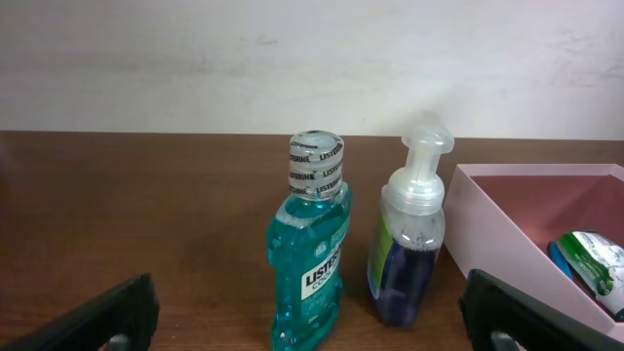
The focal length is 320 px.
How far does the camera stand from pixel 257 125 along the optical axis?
0.620 metres

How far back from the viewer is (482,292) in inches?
3.34

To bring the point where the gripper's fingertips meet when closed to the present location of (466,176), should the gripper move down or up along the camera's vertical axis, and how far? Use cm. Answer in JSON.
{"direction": "up", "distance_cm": 3.3}

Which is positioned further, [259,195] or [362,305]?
[259,195]

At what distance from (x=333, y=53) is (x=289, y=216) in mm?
451

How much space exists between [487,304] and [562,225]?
413mm

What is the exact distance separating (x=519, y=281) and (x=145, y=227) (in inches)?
15.03

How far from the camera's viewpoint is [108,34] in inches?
20.68

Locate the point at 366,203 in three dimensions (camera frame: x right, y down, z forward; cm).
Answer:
(7.2, 3.7, 43.4)

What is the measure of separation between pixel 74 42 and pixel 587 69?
92.7 centimetres

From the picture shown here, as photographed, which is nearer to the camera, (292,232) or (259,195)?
(292,232)

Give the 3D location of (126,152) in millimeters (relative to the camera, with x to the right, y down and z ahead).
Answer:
(-316, -40, 532)

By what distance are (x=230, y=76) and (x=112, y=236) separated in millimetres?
337

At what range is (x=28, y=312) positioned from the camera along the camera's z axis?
10.61 inches

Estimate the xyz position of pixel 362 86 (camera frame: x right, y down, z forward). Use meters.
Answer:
(0.092, -0.168, 0.592)

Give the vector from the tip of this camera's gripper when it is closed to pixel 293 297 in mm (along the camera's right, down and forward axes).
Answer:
(-11, 44, 106)

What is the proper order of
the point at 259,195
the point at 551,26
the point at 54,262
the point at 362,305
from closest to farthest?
the point at 362,305 → the point at 54,262 → the point at 259,195 → the point at 551,26

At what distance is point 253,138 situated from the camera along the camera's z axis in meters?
0.602

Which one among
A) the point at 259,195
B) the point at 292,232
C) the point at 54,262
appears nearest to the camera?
the point at 292,232

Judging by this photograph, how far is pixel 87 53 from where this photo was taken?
1.764 feet

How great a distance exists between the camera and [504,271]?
266 mm

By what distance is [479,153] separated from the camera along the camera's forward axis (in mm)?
587

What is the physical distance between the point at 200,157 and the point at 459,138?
50.3 cm

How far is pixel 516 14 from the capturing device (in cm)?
54.3

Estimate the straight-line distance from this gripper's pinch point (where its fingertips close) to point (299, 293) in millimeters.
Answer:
112

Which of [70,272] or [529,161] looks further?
[529,161]

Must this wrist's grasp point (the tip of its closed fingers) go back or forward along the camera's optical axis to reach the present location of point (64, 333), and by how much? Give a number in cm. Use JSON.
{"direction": "back", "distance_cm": 3.4}
